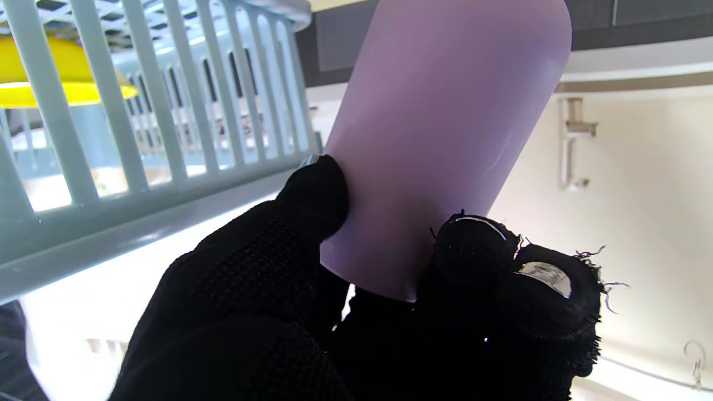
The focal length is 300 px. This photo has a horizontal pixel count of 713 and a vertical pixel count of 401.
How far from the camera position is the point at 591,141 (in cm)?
34.6

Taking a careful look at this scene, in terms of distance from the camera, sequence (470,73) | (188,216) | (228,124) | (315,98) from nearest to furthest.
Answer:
(470,73) < (188,216) < (228,124) < (315,98)

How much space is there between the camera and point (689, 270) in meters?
0.330

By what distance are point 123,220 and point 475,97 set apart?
151 mm

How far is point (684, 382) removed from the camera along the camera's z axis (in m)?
0.348

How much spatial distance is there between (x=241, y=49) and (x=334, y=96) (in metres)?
0.310

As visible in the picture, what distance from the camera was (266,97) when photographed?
0.735ft

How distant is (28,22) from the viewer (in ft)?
0.362

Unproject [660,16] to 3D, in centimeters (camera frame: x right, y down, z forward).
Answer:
(33.2, -20.0, 31.3)

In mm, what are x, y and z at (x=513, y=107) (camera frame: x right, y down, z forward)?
(57, -34, 104)

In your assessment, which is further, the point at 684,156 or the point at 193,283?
the point at 684,156

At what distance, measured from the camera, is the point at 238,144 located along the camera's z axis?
197 mm

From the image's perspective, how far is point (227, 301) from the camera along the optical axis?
0.062m

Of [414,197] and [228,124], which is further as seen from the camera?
[228,124]

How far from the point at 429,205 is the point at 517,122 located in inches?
1.67

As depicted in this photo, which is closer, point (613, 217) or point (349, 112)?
point (349, 112)

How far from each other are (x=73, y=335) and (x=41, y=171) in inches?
32.85

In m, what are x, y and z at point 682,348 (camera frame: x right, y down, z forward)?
(0.391, 0.166, 0.345)

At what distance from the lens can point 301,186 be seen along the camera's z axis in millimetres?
102

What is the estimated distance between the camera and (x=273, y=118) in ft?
0.750

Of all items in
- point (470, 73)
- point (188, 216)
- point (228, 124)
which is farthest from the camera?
point (228, 124)

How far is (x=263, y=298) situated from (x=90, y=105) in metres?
0.527

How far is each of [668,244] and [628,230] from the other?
39 mm
